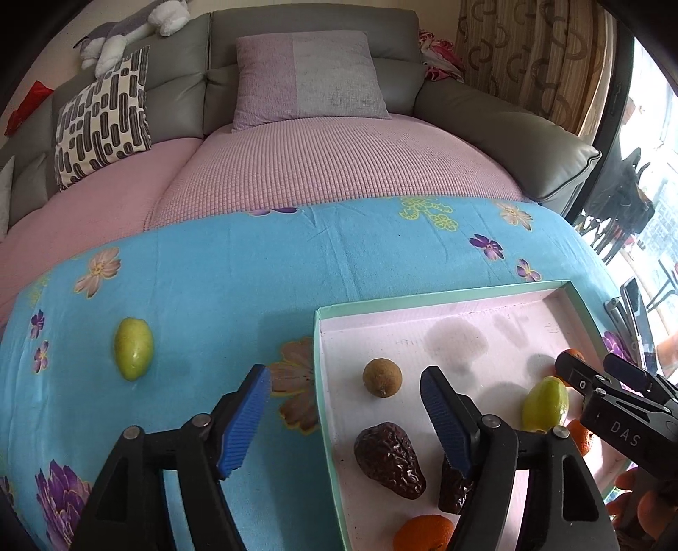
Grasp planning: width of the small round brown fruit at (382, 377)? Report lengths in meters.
Approx. 0.026 meters.
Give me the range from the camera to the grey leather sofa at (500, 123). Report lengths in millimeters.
Approx. 450 millimeters.
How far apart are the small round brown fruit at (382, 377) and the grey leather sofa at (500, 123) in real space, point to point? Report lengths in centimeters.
Approx. 67.7 centimeters.
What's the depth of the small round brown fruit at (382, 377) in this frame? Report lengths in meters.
Approx. 0.154 meters.
